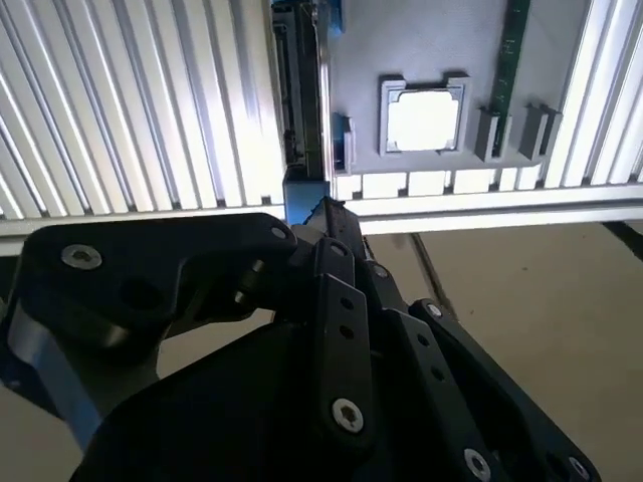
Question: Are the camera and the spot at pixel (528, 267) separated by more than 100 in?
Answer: Nope

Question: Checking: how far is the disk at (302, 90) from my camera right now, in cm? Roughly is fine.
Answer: Approximately 15 cm

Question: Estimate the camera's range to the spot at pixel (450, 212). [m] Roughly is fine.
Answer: Approximately 0.36 m

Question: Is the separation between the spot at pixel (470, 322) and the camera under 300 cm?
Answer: Yep

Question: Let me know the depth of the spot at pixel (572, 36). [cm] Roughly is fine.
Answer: Approximately 28 cm

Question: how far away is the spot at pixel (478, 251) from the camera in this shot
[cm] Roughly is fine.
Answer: Approximately 132 cm

